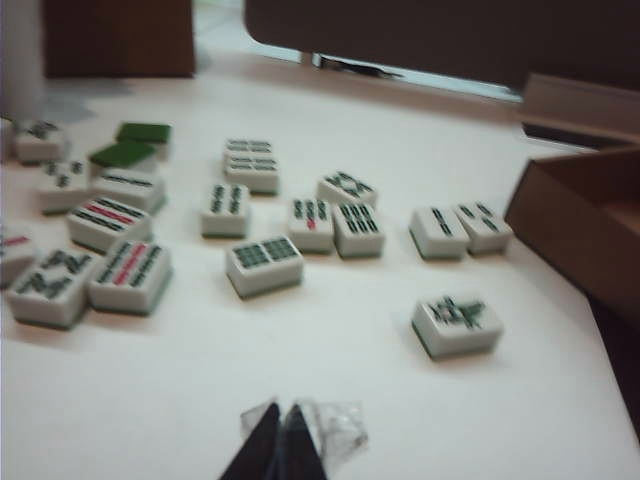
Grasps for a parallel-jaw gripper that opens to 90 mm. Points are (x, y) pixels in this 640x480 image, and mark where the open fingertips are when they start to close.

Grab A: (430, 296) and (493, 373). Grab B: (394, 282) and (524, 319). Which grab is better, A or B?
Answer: A

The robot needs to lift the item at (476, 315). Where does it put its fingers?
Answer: [[390, 348], [510, 321]]

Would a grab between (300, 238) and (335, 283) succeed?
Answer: No

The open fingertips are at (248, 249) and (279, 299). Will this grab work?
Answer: Yes

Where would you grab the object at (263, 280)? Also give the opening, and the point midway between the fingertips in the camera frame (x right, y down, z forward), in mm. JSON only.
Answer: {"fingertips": [[199, 296], [326, 266]], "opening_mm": 88, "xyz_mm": [-40, 26, 298]}

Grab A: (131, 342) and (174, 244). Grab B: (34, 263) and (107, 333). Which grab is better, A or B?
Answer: A

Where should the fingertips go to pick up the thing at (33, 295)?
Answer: [[55, 344], [183, 259]]

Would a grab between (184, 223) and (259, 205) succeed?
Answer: Yes

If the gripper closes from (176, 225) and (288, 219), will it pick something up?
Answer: No

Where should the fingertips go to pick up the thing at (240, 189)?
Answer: [[188, 216], [262, 218]]

